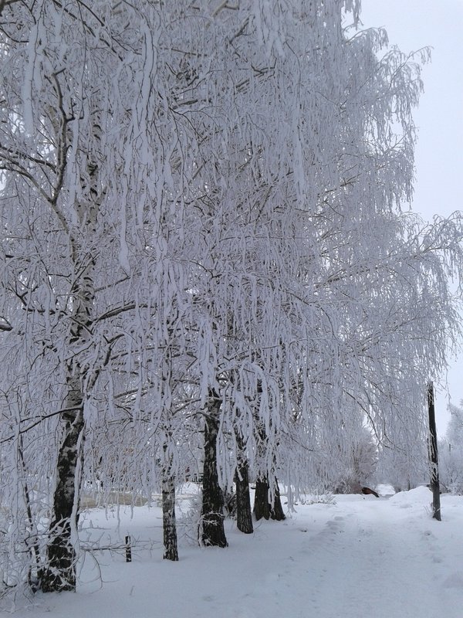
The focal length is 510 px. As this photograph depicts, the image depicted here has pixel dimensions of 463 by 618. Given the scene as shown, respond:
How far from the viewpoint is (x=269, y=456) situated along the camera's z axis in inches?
186

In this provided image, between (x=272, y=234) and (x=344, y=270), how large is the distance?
240cm

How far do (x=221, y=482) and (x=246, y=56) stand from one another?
373cm

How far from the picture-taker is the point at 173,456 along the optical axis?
17.6ft

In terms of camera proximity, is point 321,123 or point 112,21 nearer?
point 112,21

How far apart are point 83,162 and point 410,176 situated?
7023mm

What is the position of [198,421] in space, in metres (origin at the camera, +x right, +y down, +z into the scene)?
(-0.52, 1.77, 8.02)

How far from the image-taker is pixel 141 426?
5629mm

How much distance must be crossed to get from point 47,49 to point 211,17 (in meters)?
1.36

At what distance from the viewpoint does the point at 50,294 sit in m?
3.97

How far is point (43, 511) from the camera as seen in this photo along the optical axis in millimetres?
5180

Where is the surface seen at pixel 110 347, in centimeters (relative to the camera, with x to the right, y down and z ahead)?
(-107, 34, 449)

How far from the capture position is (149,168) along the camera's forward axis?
9.50ft

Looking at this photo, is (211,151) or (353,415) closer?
(211,151)

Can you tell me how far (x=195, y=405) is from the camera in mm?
6832

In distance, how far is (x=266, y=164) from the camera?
530 cm

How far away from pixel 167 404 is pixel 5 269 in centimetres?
182

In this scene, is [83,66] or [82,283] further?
[82,283]

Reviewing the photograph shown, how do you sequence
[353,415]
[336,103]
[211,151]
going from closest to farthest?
[211,151], [336,103], [353,415]

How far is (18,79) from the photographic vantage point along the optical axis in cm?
400

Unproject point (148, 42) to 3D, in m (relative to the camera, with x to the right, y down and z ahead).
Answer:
(-0.41, -1.33, 2.52)

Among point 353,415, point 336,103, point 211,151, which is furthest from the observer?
point 353,415

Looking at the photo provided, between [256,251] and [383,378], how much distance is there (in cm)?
295
